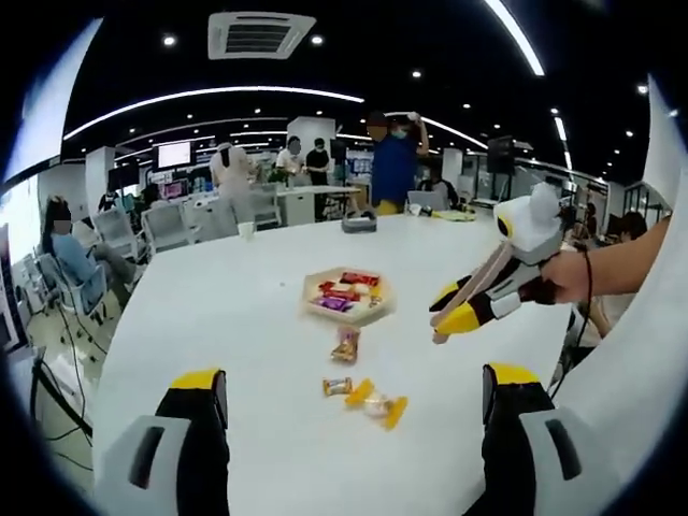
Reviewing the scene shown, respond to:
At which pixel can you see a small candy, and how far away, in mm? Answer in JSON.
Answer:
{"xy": [337, 385], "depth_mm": 293}

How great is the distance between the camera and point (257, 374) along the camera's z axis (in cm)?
30.5

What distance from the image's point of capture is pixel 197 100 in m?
2.90

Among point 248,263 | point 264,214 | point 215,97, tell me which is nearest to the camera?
point 248,263

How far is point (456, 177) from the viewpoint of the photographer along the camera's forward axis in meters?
5.24

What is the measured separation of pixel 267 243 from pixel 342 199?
314.7 cm

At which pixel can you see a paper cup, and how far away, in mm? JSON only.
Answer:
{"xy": [245, 229], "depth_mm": 864}

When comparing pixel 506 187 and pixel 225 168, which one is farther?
pixel 225 168

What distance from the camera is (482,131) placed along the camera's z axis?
446.8 centimetres

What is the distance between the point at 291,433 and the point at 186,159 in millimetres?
2990

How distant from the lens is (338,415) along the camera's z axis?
0.25 m

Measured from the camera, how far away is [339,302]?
44.8 cm

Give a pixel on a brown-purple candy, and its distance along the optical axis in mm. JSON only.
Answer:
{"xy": [345, 343], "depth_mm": 355}

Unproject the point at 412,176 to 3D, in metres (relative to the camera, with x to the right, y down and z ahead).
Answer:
(0.493, -0.695, 1.675)

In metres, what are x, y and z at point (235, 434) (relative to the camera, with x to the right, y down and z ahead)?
(-0.145, 0.217, 0.201)

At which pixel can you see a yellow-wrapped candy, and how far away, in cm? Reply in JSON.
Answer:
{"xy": [376, 404], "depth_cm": 25.2}

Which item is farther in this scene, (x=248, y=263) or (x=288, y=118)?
(x=288, y=118)

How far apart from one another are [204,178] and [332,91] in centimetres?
382.6

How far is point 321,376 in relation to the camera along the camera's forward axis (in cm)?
31.4

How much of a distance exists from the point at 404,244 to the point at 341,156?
11.529 ft

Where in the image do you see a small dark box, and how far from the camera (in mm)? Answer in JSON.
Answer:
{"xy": [358, 225], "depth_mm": 1030}

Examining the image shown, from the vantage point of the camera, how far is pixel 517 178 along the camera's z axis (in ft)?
14.18
